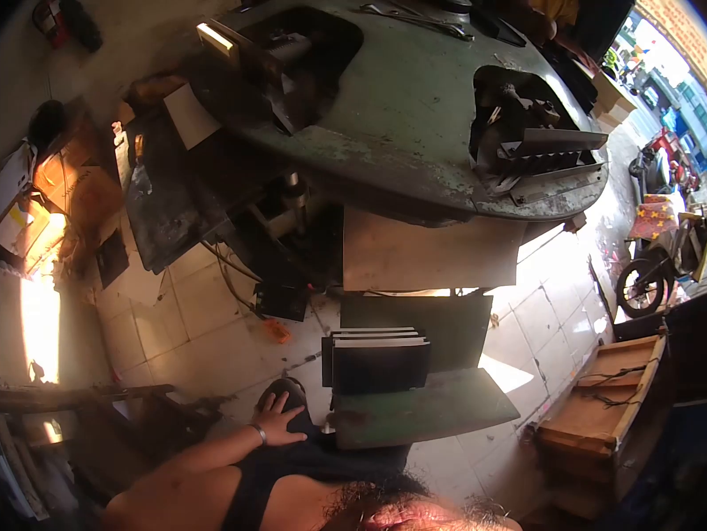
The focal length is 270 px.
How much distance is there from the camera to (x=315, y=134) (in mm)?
344

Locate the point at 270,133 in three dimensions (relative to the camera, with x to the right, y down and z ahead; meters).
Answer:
(-0.116, -0.187, 0.343)

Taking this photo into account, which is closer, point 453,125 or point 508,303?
point 453,125

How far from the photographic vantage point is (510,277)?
0.619m

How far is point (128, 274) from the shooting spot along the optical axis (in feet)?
3.317

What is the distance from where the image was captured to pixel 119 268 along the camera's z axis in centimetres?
101.0

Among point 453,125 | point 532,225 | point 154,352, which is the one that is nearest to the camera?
point 453,125

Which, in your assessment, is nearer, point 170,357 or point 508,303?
point 170,357

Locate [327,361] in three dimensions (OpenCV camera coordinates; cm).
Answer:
(-6.2, 23.5, 64.1)

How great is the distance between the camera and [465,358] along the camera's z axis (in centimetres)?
72.5

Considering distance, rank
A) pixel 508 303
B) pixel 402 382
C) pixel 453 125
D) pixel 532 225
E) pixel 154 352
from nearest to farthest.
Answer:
1. pixel 453 125
2. pixel 532 225
3. pixel 402 382
4. pixel 154 352
5. pixel 508 303

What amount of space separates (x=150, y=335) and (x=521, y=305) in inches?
70.83

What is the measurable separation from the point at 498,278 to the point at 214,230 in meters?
0.636

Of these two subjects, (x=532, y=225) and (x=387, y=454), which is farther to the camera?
(x=532, y=225)

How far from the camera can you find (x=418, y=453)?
943mm

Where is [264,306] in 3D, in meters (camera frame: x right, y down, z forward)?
(-0.374, 0.174, 1.097)

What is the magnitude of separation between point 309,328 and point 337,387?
1.553 ft

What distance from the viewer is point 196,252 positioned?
111.0 centimetres

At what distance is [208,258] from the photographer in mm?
1118

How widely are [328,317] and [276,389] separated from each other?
0.500 m

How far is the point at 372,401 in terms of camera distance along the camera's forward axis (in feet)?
2.037

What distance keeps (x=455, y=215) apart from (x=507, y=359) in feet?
3.496

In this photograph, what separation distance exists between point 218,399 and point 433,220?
3.514ft
